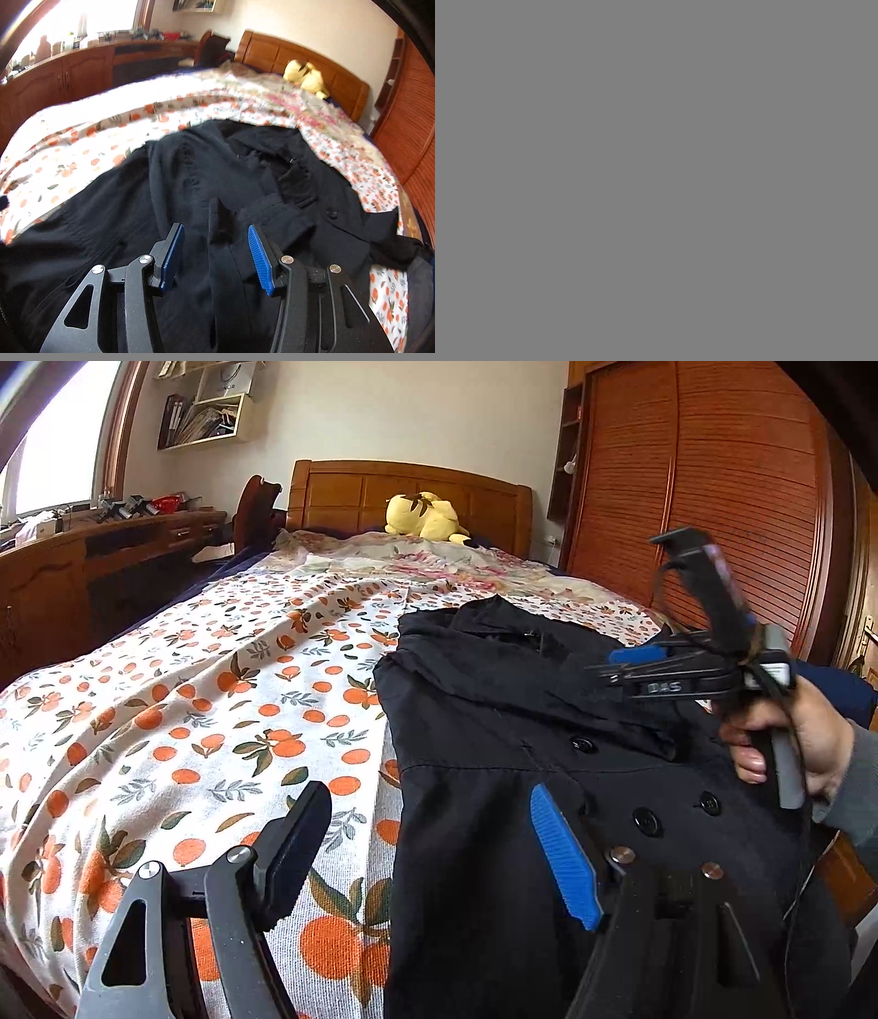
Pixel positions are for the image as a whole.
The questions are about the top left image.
> Which lies at the greater depth: point (x=328, y=118) or the coat located at (x=220, y=223)?
point (x=328, y=118)
> in the picture how much farther away point (x=173, y=86) is than point (x=140, y=249)
Round it.
0.51 m
> How far back from the lens is point (x=245, y=217)? Round it.
0.22 m
> Can you tell me which is farther away, point (x=252, y=274) or point (x=118, y=193)?
point (x=118, y=193)
> Estimate how far from the lens point (x=208, y=185) is. Round it.
0.26 m
> Based on this photo, what's the distance between the coat located at (x=220, y=223) and point (x=245, y=217)? Round it.
0.04 m
